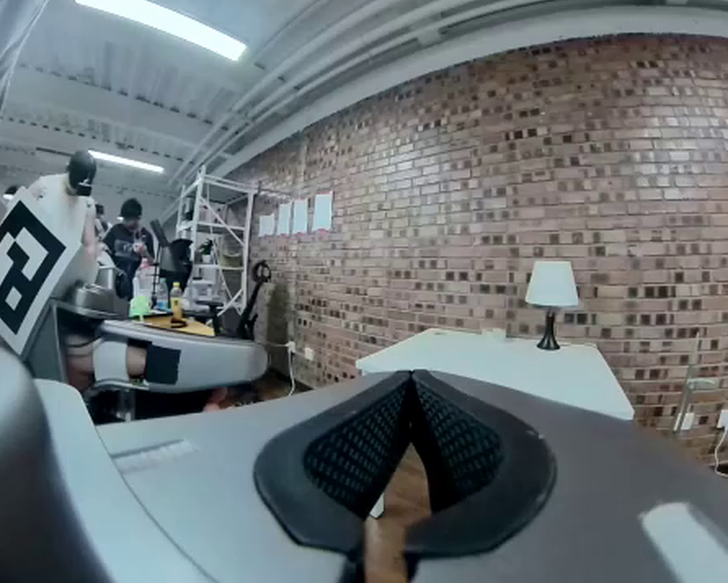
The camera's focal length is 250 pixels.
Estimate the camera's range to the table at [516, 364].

723 mm

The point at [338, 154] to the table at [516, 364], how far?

1806 mm

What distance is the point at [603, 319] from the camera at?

742 mm

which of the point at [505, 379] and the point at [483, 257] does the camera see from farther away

The point at [483, 257]

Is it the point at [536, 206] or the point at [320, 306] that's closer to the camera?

The point at [536, 206]

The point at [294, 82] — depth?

1591 mm

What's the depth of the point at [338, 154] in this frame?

1732 mm

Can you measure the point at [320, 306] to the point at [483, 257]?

1227 mm

